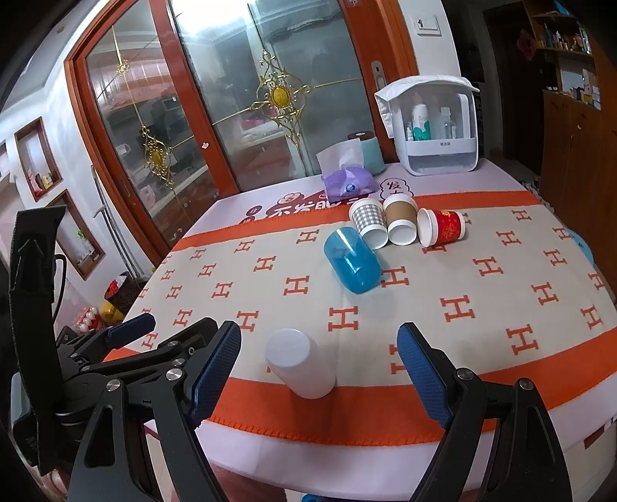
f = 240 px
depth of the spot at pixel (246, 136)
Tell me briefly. 81.3 centimeters or so.
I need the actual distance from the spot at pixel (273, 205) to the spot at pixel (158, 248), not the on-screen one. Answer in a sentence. I'd say 103.1 centimeters.
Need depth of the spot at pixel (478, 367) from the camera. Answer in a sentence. Its depth is about 23.1 centimeters.
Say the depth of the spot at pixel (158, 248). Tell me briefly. 127.1 centimeters.
